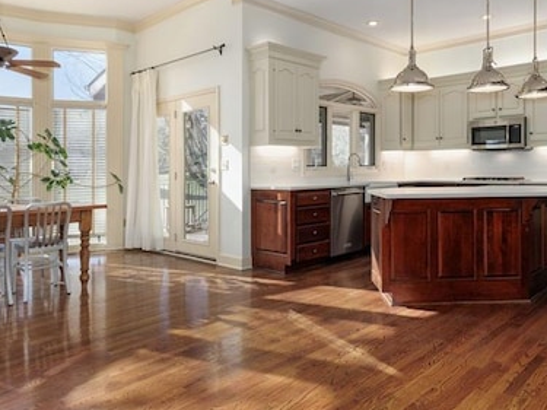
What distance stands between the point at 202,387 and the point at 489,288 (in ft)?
8.17

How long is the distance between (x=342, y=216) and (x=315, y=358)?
117 inches

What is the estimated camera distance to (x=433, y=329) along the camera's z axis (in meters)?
3.29

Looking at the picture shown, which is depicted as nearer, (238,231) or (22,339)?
(22,339)

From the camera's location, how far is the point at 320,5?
544cm

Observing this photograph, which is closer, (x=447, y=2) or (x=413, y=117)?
(x=447, y=2)

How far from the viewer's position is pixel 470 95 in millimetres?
6488

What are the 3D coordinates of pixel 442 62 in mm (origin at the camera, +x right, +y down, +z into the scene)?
(2641, -2225, 7026)

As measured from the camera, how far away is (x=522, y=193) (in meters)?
3.61

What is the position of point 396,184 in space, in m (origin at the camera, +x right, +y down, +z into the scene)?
(1.72, -0.29, 6.46)

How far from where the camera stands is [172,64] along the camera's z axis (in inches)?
245

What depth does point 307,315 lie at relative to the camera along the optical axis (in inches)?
144

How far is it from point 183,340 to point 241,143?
2564 mm

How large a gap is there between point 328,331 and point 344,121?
385 centimetres

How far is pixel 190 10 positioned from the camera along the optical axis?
5901 millimetres

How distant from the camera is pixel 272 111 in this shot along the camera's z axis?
5.22 meters

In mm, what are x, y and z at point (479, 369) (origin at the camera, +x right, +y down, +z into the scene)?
(1154, 917, 2618)

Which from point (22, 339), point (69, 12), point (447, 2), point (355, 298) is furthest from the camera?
point (69, 12)

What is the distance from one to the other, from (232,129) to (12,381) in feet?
10.9

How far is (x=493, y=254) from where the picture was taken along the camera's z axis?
377 cm

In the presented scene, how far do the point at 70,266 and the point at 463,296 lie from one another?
4373 mm

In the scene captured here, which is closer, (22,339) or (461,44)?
(22,339)

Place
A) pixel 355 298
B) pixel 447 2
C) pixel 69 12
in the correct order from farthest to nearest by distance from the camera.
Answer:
1. pixel 69 12
2. pixel 447 2
3. pixel 355 298
